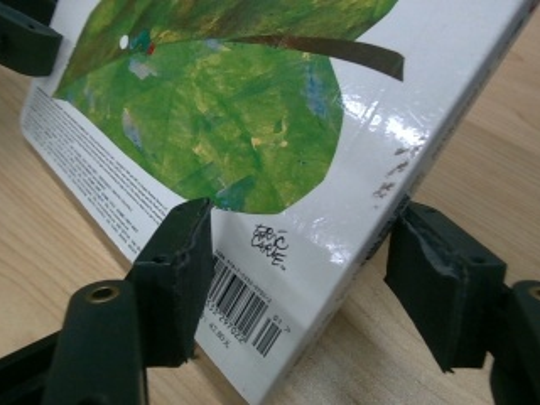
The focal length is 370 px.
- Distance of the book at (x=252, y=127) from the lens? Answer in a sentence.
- From where the picture was taken, the book at (x=252, y=127) is about 91mm away.
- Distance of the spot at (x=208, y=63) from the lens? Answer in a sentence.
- From where the picture was taken, the spot at (x=208, y=63) is about 101mm away.
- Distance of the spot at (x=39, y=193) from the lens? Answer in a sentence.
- From where the picture was taken, the spot at (x=39, y=193) is about 170mm away.
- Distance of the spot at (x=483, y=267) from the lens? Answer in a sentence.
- From where the picture was taken, the spot at (x=483, y=267) is about 65mm away.
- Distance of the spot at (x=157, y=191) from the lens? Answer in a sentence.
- From where the picture was taken, the spot at (x=157, y=191) is about 111mm away.
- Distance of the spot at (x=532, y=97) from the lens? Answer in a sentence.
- From where the picture was taken, the spot at (x=532, y=97) is about 199mm away.
